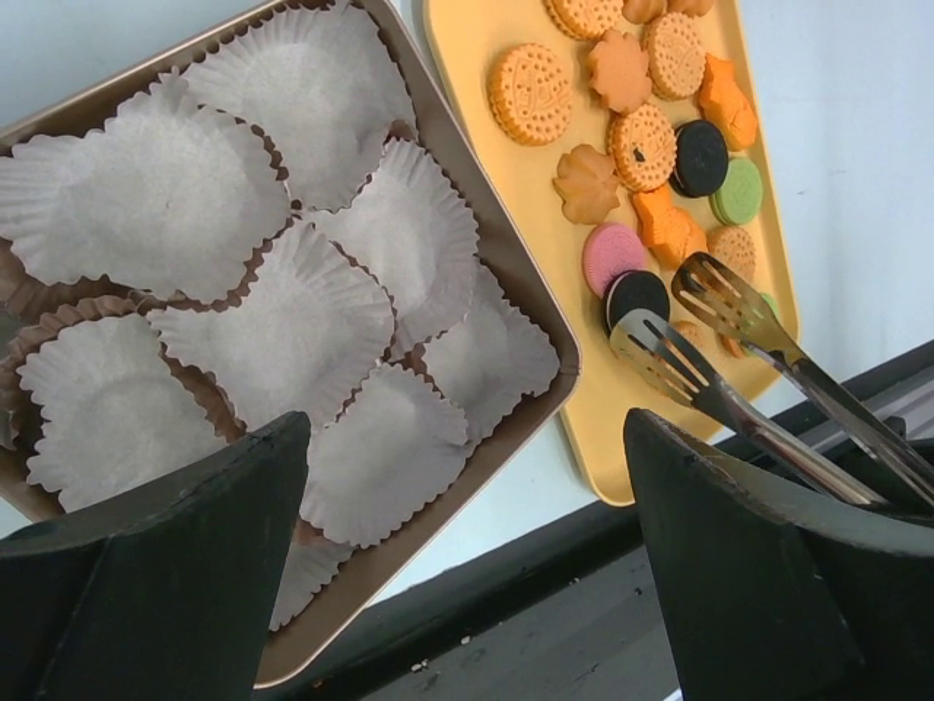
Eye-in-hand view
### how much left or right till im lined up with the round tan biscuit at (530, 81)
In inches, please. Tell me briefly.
From here, 1.2 in to the right.

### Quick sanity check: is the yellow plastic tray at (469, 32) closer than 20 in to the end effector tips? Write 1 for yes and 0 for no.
1

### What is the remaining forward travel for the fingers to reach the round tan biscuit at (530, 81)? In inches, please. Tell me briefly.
Roughly 7.8 in.

